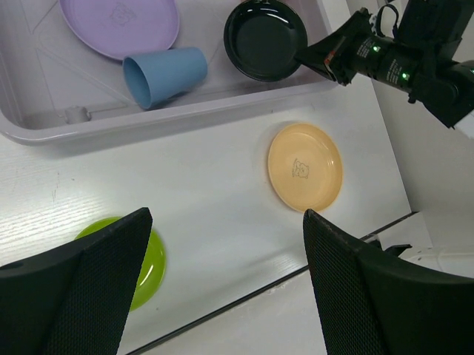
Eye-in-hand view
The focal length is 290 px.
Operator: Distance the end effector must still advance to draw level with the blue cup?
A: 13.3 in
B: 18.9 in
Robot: A: 13.3 in
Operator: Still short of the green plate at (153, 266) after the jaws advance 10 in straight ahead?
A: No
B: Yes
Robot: A: No
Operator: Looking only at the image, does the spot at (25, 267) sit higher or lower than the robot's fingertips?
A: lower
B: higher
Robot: A: lower
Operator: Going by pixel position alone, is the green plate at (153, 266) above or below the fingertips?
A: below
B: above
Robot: A: below
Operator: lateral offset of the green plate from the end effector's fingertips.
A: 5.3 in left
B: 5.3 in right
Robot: A: 5.3 in left
